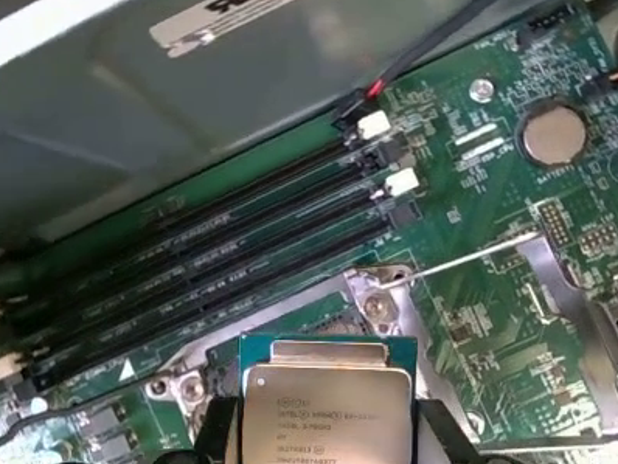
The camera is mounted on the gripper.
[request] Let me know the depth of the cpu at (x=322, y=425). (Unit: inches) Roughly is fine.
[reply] 5 inches
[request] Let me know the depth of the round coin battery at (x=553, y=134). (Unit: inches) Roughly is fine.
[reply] 8 inches
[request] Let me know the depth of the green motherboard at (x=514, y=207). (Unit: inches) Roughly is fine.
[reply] 8 inches
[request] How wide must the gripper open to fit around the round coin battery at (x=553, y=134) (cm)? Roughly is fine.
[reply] 2 centimetres
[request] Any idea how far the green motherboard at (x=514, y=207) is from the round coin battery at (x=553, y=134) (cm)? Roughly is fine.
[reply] 3 centimetres
